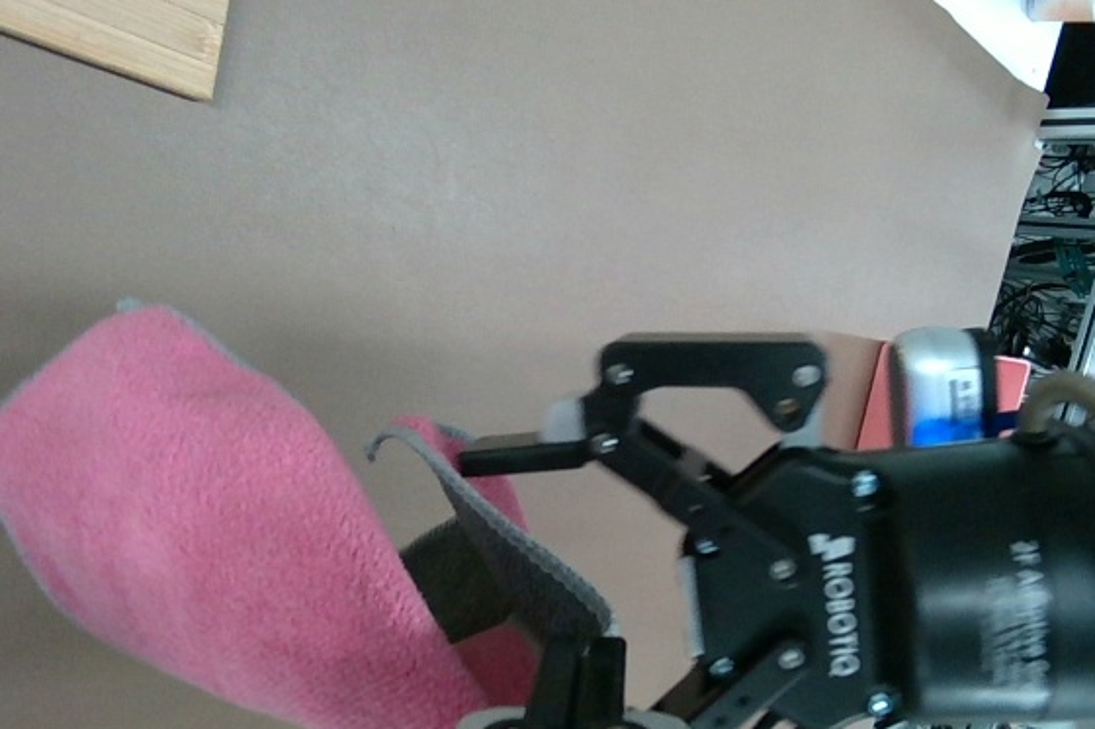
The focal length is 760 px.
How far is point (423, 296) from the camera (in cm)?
55.1
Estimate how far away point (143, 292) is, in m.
0.44
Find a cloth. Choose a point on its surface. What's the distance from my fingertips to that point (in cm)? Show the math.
Where the fingertips would meet: at (584, 709), depth ≈ 16.4 cm
Cloth: at (176, 513), depth ≈ 25.0 cm
Forward = object depth - fingertip depth = 25.0 - 16.4 = 8.6 cm
Right of the fingertips ≈ -14.1 cm
Down from the fingertips ≈ -3.2 cm
Straight-line distance = √(forward² + right² + down²) = √(8.6² + (-14.1)² + (-3.2)²) = 16.8 cm
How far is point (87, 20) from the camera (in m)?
0.39
